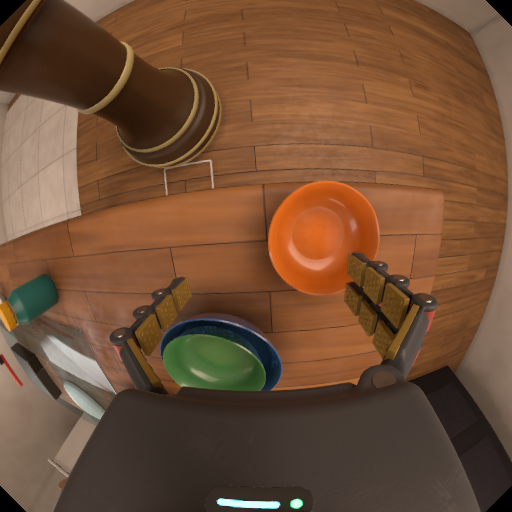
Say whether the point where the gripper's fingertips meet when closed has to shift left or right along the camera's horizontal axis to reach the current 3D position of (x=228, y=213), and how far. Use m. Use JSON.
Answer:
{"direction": "left", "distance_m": 0.038}

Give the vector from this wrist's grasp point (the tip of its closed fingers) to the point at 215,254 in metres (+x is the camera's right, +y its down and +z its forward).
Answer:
(-0.054, -0.024, 0.057)

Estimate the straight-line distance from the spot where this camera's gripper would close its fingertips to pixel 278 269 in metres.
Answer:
0.02

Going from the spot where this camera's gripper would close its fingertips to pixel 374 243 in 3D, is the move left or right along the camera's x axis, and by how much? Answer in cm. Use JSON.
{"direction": "right", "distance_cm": 10.1}

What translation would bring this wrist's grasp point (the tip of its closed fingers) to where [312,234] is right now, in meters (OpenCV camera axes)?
(0.048, -0.044, 0.038)

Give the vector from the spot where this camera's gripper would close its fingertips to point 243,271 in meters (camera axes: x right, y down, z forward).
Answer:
(-0.023, -0.005, 0.062)

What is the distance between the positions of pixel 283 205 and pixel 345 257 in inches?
3.65

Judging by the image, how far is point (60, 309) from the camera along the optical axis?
27.9 centimetres

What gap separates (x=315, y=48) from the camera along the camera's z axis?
70.1 cm

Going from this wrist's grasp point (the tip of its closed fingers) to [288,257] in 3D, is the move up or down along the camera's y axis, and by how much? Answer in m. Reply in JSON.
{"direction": "up", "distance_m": 0.021}

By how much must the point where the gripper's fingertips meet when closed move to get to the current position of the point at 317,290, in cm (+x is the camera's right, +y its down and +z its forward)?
(4.9, 1.1, 2.2)

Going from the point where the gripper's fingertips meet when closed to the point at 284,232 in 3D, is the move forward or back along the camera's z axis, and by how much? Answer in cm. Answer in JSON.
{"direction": "forward", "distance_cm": 3.5}

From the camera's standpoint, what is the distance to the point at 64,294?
10.44 inches

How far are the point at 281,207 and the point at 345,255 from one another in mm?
92

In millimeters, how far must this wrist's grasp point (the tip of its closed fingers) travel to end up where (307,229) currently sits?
75

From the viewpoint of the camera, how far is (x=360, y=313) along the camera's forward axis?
0.13 meters

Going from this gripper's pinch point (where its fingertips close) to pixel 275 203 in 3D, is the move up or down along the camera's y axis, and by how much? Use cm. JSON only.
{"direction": "up", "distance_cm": 7.5}

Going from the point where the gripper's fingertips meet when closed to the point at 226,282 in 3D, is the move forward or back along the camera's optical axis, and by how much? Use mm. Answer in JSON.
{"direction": "forward", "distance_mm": 67}

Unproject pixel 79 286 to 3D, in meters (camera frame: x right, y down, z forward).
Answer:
(-0.295, 0.051, 0.255)

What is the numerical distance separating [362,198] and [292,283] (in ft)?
0.33
